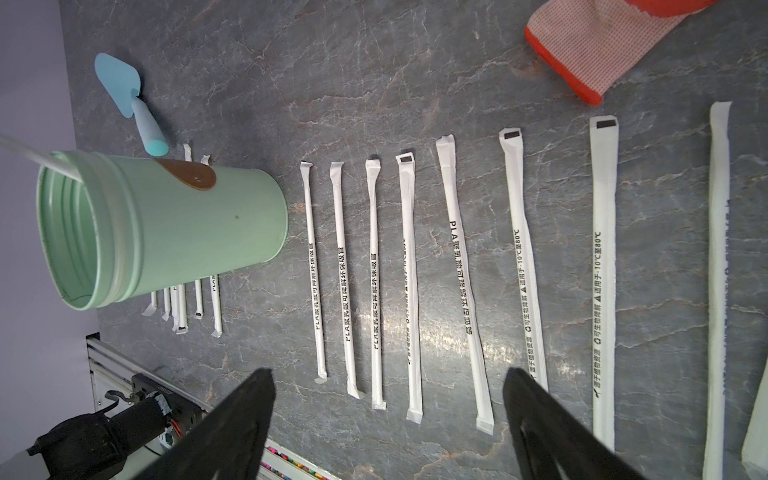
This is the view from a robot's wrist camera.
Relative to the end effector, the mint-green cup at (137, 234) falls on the left.
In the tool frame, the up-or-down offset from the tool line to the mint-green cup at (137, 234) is 0.2 inches up.
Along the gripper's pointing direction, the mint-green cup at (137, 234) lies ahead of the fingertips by 3.9 inches.
